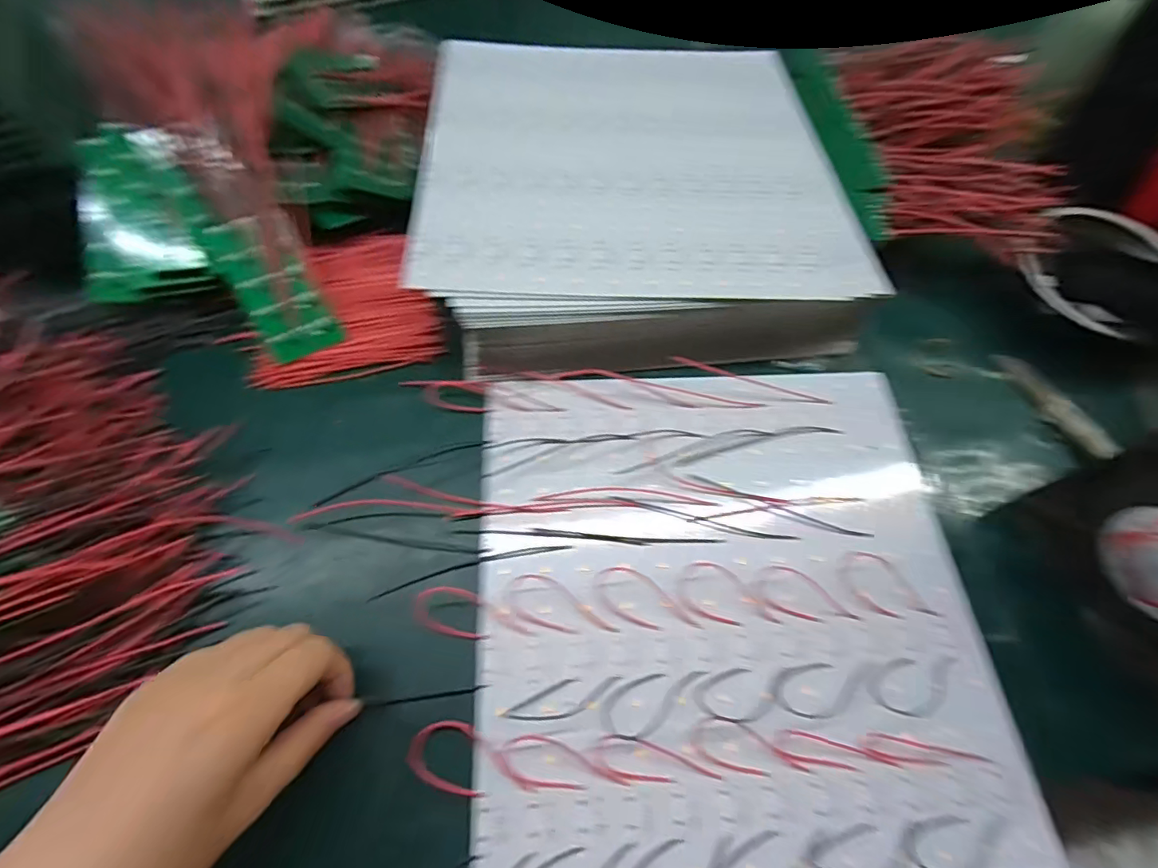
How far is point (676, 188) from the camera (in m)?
0.355
